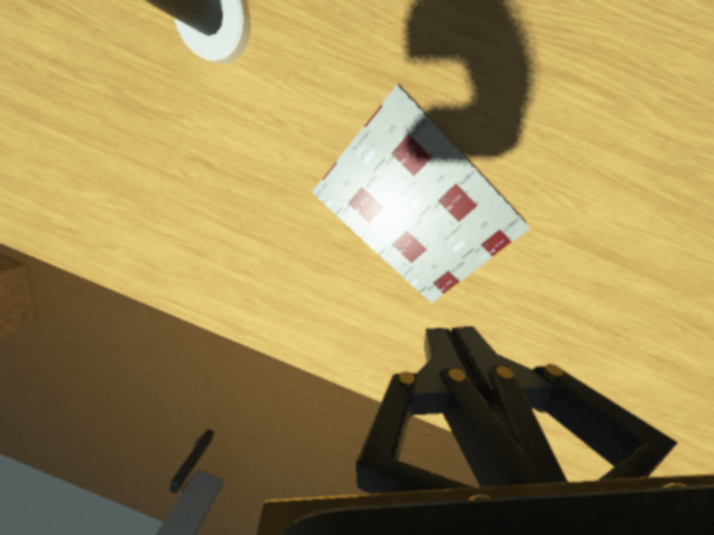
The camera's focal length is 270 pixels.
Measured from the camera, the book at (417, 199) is 14.1 inches away.
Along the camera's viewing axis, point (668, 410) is 17.4 inches out.
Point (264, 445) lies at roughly 86.6 inches from the camera.
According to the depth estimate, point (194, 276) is 19.4 inches from the camera.
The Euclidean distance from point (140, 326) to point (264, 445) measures 52.2 inches.
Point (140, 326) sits 74.4 inches from the camera.
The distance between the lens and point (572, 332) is 16.4 inches.
